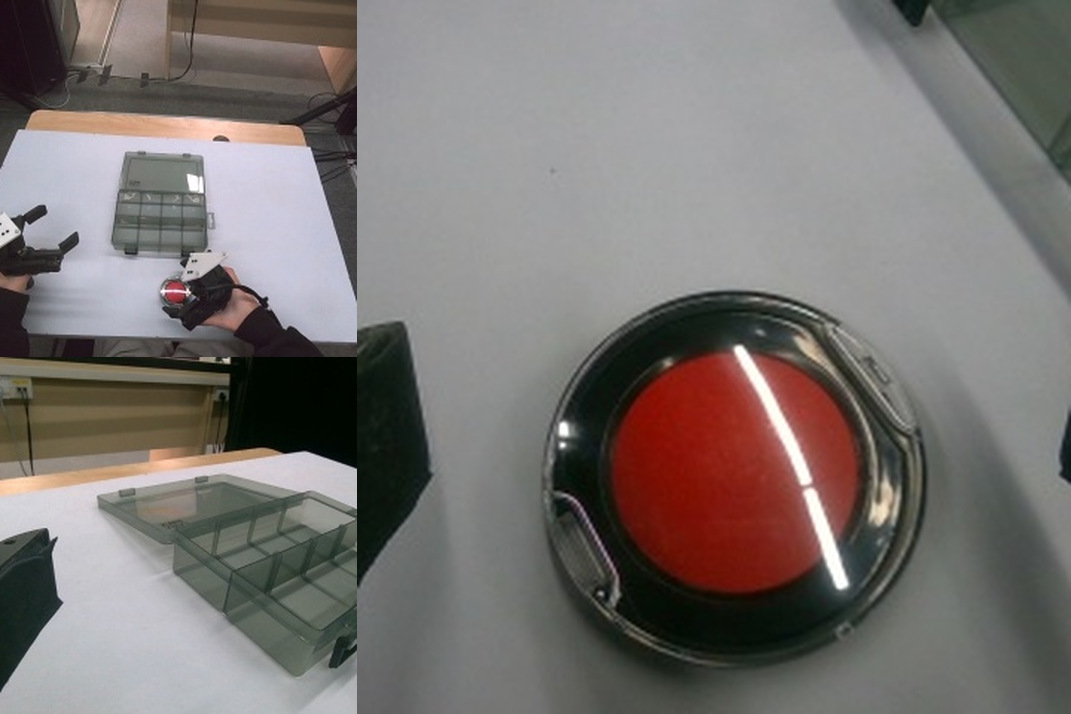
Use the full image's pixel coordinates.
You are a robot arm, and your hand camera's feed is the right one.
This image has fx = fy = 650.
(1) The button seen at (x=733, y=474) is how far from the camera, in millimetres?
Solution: 106 mm
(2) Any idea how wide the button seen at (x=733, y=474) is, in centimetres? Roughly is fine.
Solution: 6 cm
